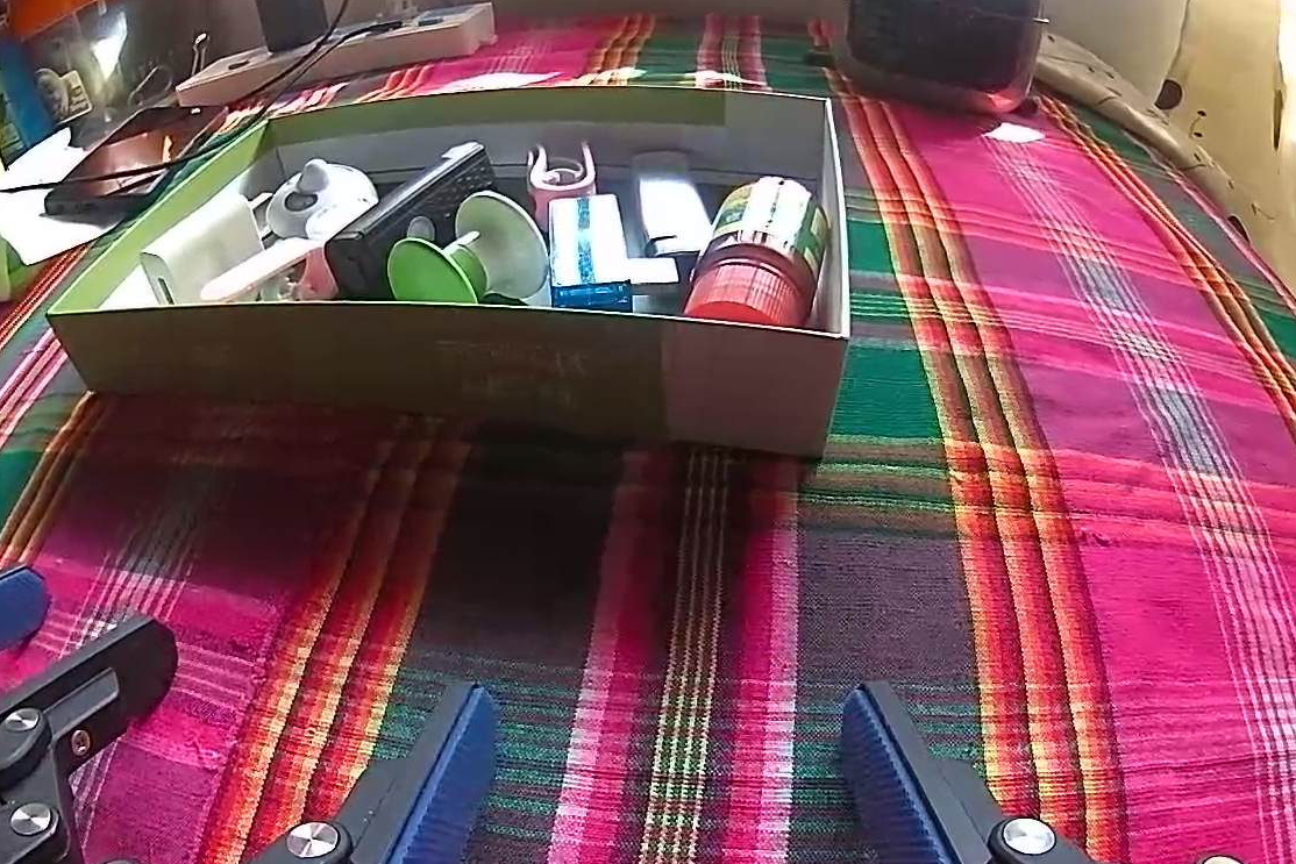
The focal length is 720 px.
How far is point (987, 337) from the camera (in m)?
0.192
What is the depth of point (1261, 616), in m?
0.131
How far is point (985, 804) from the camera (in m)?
0.079
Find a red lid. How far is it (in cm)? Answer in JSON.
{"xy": [747, 291], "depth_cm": 15.6}
